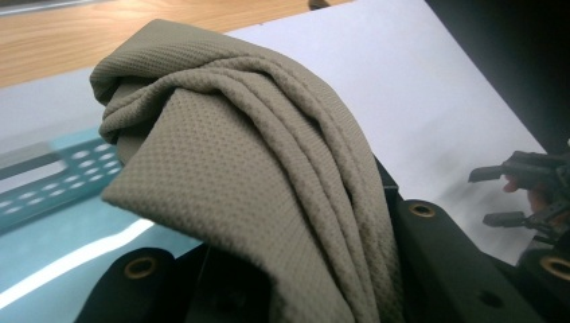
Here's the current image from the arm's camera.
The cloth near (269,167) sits 0.064 metres from the camera.
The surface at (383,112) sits 0.448 metres from the camera.
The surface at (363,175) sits 0.074 metres from the camera.
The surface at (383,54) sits 0.497 metres from the camera.
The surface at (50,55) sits 0.323 metres from the camera.
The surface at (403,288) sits 0.070 metres from the camera.
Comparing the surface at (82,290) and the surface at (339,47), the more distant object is the surface at (339,47).
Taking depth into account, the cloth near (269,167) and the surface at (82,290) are 0.271 metres apart.
